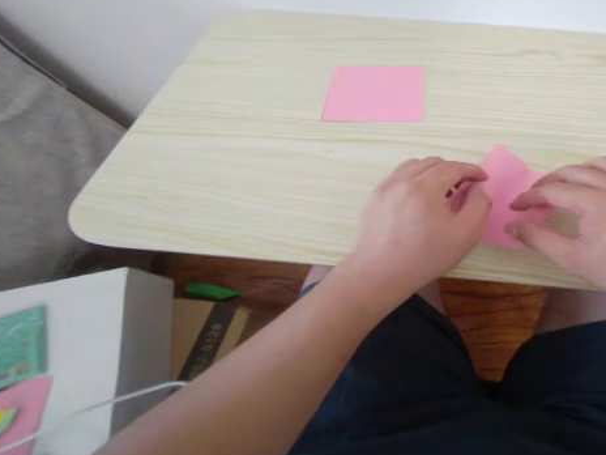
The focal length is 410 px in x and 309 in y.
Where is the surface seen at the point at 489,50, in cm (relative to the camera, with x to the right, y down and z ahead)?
(20.3, -26.5, 39.9)

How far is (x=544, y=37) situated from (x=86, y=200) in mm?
526

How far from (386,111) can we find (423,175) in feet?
0.525

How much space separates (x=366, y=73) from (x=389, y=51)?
5.2 cm

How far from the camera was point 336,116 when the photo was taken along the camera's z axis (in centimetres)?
41.6

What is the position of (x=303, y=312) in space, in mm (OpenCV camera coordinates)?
(5, 70, 312)

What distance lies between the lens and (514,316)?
0.949 meters

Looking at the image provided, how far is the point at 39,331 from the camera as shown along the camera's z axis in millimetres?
739

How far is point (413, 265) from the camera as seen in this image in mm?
284

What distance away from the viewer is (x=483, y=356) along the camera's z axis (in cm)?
89.2

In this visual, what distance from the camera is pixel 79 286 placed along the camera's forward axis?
0.755 metres

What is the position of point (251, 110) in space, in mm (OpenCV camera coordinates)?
(-53, -158, 442)

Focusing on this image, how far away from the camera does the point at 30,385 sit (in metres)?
0.724

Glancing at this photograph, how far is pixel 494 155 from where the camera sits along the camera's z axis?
13.06 inches

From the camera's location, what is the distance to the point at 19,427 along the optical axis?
27.19 inches
